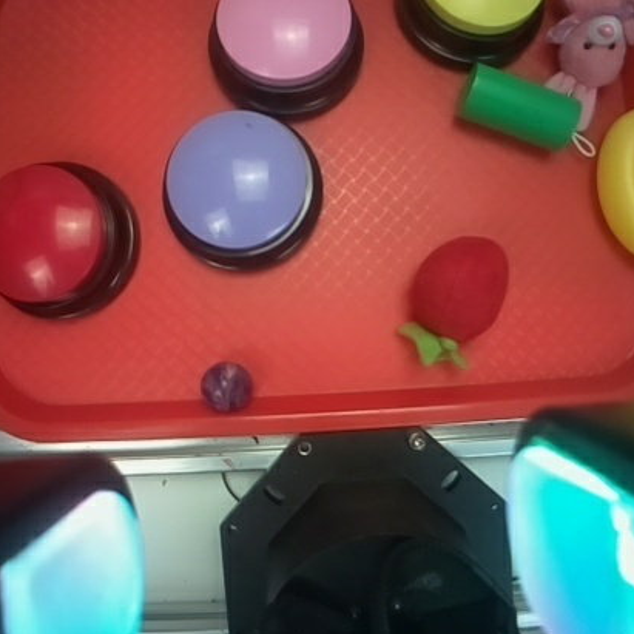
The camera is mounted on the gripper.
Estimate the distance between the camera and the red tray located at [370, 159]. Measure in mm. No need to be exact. 288 mm
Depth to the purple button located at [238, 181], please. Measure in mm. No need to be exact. 249 mm
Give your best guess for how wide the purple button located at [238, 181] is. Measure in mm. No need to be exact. 79 mm
